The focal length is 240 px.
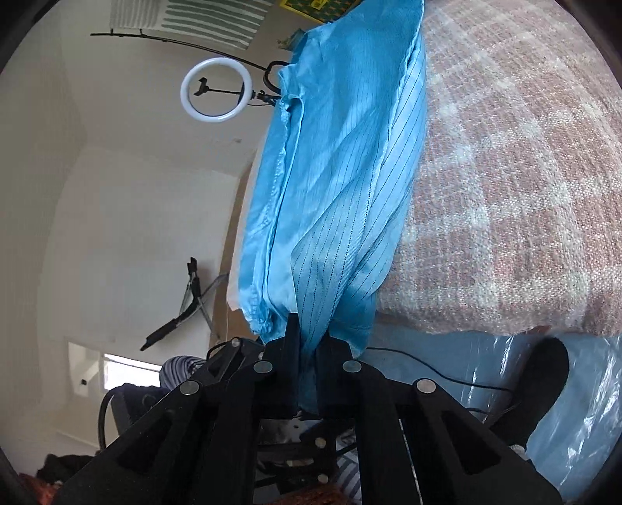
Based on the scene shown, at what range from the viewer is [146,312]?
2272 millimetres

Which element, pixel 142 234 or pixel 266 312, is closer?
pixel 266 312

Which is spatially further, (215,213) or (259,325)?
(215,213)

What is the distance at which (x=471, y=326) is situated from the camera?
0.11 m

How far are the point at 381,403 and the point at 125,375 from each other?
3.13 m

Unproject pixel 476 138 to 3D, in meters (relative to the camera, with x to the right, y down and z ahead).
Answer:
(0.101, -0.072, 0.104)

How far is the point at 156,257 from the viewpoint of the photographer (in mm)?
2441

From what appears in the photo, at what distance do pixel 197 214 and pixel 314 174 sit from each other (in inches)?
113.86

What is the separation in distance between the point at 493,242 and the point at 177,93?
238.1 centimetres

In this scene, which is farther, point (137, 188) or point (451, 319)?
point (137, 188)

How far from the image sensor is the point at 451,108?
12.0 centimetres

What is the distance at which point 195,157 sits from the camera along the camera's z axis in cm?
257.2

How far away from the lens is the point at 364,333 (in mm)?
133

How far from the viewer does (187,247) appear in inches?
104.96

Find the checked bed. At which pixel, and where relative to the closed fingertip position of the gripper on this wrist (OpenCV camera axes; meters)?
(505, 194), offset (0.100, -0.069, -0.041)

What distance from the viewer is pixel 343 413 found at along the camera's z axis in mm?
66

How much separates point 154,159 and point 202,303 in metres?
2.02

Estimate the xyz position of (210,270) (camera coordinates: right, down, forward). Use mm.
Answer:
(-1203, 153, 2781)
